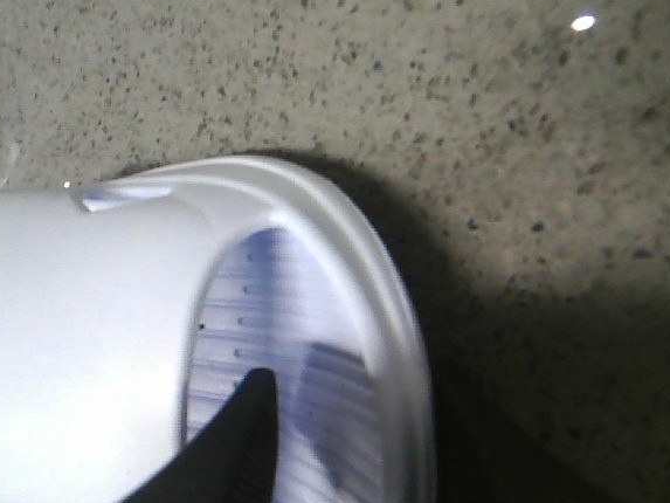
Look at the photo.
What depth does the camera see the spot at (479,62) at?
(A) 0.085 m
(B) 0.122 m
(B) 0.122 m
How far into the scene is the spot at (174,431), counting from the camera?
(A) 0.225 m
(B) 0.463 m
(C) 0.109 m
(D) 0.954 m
(C) 0.109 m
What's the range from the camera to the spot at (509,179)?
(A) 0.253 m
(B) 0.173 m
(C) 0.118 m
(C) 0.118 m
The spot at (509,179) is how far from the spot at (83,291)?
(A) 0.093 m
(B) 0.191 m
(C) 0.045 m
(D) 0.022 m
(A) 0.093 m
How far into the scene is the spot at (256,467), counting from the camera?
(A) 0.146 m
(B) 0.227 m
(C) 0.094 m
(C) 0.094 m
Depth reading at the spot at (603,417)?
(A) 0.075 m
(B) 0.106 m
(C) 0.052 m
(B) 0.106 m
